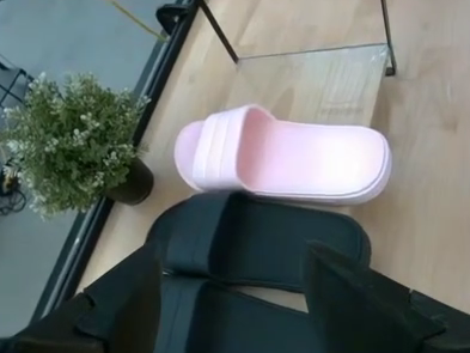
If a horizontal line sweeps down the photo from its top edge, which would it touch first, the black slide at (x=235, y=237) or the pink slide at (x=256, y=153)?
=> the pink slide
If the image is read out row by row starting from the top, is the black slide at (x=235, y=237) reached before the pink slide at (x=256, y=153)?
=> no
